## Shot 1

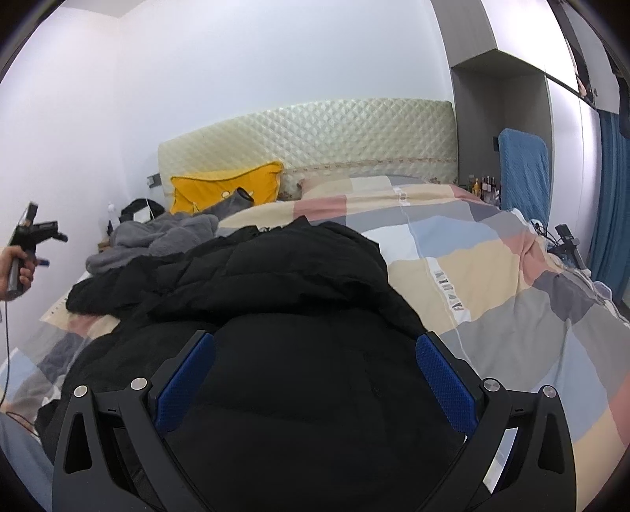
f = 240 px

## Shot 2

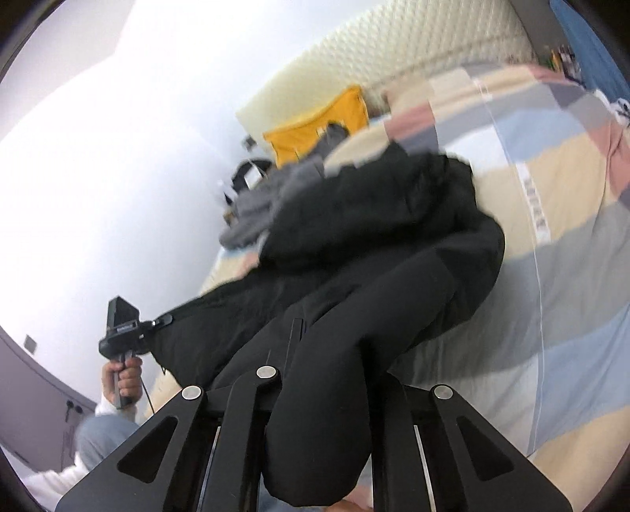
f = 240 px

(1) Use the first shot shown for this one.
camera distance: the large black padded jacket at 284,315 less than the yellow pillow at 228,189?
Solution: yes
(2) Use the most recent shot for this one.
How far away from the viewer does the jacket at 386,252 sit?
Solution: about 0.373 m
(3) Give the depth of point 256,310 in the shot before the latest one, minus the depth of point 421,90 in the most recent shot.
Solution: -0.406 m
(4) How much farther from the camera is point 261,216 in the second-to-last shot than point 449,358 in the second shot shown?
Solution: 0.577 m
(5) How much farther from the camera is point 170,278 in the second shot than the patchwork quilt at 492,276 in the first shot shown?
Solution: 1.012 m
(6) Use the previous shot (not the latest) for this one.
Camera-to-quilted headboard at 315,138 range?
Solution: about 1.123 m
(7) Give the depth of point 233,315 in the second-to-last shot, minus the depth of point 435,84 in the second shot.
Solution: -0.351 m
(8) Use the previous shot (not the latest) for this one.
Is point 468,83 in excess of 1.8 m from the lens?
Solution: no
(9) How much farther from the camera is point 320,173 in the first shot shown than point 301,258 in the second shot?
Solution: 0.700 m
